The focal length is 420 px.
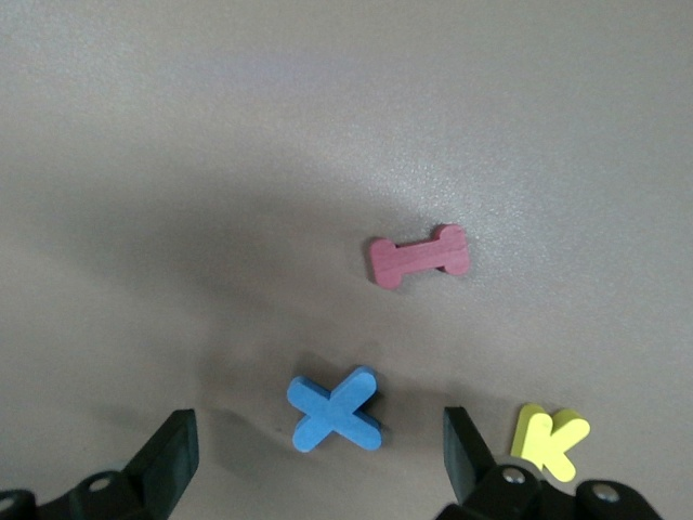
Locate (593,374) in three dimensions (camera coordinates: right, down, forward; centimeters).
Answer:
(8.9, 4.1, 15.0)

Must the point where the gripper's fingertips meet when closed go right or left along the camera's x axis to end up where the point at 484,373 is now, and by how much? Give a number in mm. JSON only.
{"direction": "right", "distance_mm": 60}

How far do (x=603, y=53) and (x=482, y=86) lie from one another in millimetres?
42

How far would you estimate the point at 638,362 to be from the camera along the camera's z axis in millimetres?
150

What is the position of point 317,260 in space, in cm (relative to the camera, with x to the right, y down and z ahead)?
(-1.1, 0.0, 14.6)

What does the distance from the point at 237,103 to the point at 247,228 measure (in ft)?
0.138

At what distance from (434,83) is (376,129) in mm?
25

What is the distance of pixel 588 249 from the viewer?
14.5cm

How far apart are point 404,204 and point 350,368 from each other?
0.202ft

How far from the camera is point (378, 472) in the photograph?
0.155 m

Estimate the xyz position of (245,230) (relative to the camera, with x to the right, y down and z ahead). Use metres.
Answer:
(-0.036, -0.011, 0.145)

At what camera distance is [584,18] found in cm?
13.7

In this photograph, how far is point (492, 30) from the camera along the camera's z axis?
13.8 centimetres

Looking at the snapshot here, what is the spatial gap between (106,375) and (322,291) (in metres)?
0.084

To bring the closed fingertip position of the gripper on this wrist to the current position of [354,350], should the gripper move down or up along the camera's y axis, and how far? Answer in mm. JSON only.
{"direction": "up", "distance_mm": 28}

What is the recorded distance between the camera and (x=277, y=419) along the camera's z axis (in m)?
0.153

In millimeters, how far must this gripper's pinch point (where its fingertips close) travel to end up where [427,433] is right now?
41

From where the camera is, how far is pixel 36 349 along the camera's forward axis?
0.150 meters

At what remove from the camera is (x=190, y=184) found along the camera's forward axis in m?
0.143

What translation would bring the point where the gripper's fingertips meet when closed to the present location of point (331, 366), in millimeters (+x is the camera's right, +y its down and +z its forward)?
(5, -22, -13)

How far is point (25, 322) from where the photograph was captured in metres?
0.149

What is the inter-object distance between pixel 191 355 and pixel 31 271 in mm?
63
